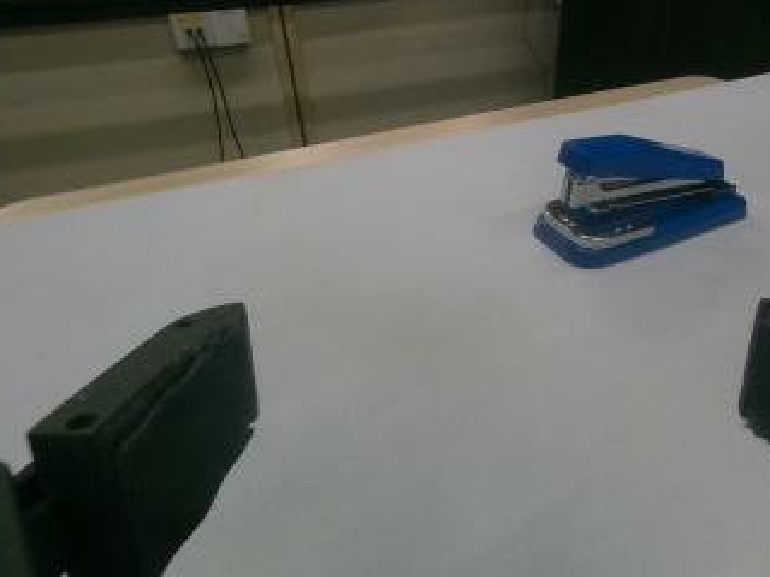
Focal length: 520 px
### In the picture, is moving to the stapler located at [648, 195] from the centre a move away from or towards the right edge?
towards

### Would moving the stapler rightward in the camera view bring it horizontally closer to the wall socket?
no

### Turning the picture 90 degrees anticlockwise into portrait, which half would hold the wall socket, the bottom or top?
bottom

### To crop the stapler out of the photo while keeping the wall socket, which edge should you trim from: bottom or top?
bottom

